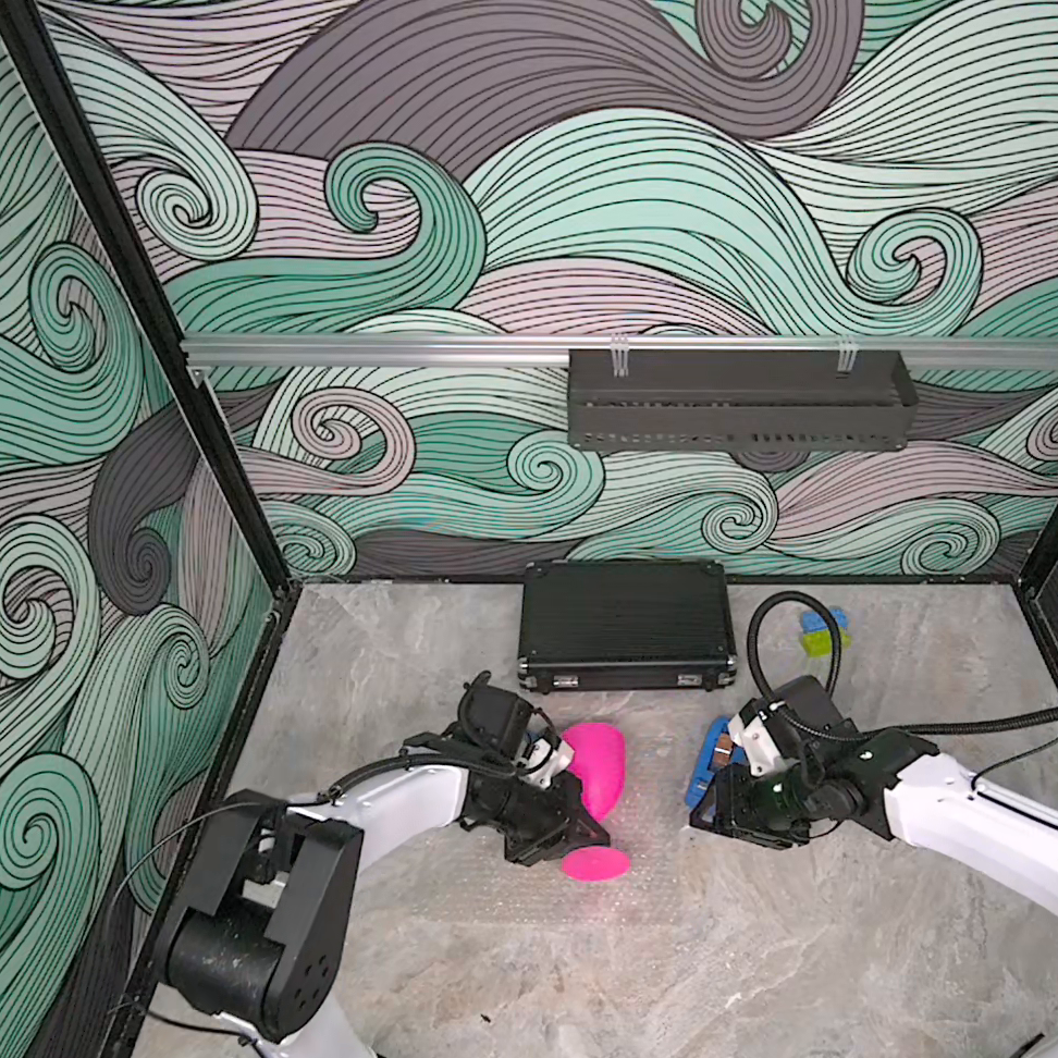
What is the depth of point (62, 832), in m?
0.804
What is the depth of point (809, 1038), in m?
0.811
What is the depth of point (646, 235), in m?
0.890
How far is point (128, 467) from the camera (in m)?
0.911
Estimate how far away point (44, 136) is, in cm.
78.0
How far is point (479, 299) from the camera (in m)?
0.951
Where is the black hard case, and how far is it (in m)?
(570, 637), 1.107 m
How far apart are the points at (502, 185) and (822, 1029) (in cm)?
95.4
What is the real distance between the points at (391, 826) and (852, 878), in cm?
58.0
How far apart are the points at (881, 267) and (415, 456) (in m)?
0.652
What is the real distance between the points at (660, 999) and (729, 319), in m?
0.789
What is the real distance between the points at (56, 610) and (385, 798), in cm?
47.6
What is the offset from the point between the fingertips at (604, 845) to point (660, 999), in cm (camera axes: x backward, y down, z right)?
4.8, 15.2, 6.0
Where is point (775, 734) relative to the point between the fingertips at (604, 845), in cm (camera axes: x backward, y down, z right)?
17.2, -14.4, 15.8
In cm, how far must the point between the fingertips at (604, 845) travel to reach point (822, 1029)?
29.3
